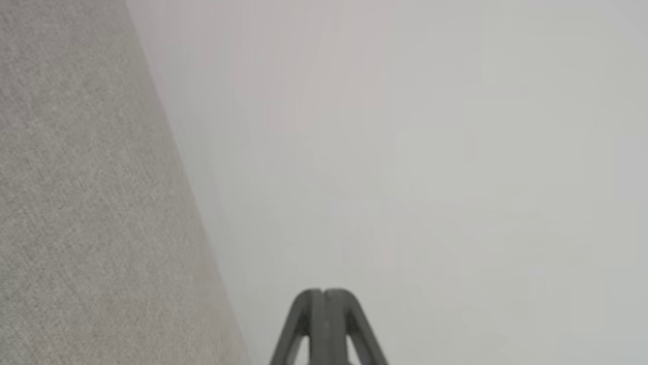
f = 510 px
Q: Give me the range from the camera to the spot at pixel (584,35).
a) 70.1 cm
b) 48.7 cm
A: b)
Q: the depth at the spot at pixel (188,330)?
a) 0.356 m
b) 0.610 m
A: a)
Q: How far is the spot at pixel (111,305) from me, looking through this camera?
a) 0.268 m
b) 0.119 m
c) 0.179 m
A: a)
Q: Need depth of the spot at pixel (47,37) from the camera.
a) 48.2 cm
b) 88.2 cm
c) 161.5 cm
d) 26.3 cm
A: d)
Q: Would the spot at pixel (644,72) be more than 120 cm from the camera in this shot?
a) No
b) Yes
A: a)
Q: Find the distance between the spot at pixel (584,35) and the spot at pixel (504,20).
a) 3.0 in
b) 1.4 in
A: a)
